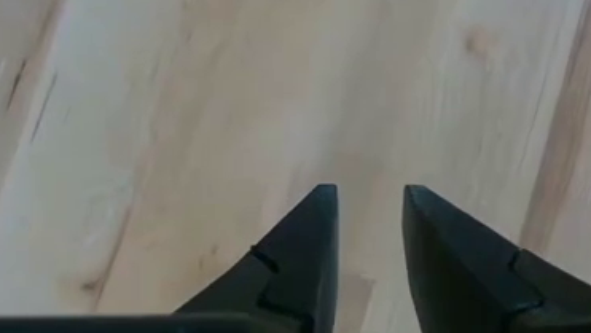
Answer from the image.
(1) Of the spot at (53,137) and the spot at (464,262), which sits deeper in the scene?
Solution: spot at (53,137)
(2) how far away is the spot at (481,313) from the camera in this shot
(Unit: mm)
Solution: 66
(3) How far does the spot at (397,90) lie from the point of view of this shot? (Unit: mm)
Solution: 177
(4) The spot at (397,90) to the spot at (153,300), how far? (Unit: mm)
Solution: 111
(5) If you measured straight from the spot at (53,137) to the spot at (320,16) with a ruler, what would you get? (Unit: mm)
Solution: 103
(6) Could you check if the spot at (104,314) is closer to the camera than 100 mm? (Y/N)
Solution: N.
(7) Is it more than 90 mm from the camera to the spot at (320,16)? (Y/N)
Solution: Y.
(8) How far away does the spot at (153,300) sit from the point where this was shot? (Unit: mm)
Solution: 185
